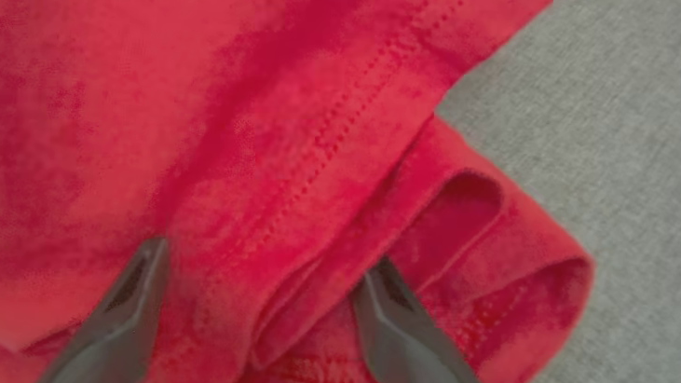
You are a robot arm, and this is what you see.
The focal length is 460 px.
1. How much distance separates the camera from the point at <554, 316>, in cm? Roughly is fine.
10 cm.
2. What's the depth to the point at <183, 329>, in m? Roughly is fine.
0.09 m.
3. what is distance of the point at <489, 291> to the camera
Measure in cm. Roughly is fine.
10 cm.
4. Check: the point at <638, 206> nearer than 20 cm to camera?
Yes.
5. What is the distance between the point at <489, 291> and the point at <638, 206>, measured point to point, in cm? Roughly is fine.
5 cm.
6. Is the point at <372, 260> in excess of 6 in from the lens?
No.
